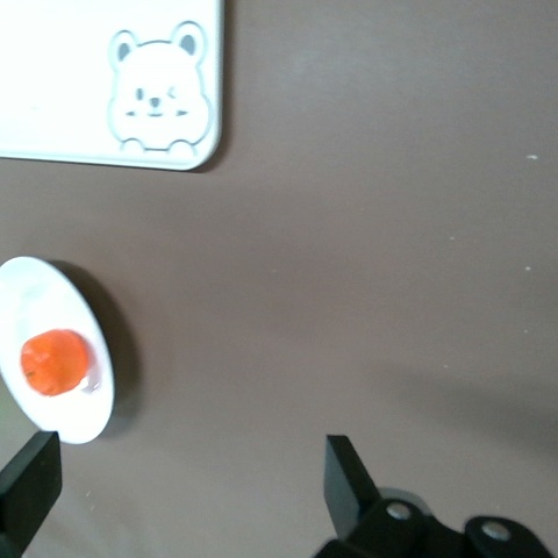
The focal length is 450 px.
> Sliding the camera sideways to get the orange at (x=56, y=355) out of the shot quickest, which way should it move, left or right?
right
> Which way should I slide the picture under the crop box to centre the orange at (x=56, y=355), right or left?
right
